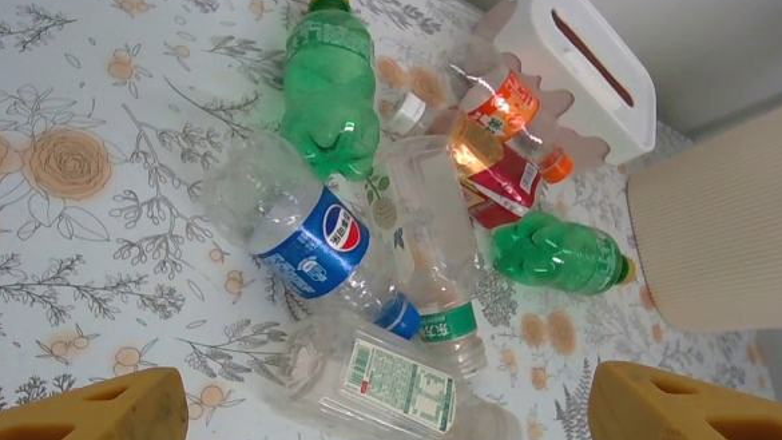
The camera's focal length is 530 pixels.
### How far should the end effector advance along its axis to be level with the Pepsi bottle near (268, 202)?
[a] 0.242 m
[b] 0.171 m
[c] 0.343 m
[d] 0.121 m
b

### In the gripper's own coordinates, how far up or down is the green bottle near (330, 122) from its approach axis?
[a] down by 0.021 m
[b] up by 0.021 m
a

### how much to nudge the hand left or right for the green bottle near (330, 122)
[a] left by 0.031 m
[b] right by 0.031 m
a

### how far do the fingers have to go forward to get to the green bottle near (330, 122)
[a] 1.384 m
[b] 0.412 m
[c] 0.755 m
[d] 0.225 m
d

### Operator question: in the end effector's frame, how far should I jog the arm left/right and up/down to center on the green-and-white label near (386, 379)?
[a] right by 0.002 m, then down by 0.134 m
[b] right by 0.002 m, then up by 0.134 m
a

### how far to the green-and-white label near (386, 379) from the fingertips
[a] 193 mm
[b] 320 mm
a

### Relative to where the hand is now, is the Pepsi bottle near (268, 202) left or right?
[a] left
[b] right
a

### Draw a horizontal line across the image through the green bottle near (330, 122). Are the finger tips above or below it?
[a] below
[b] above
a

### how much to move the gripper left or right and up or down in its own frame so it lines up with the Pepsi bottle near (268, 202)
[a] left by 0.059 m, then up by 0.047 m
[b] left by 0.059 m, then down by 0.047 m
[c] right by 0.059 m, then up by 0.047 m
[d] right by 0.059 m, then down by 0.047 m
b

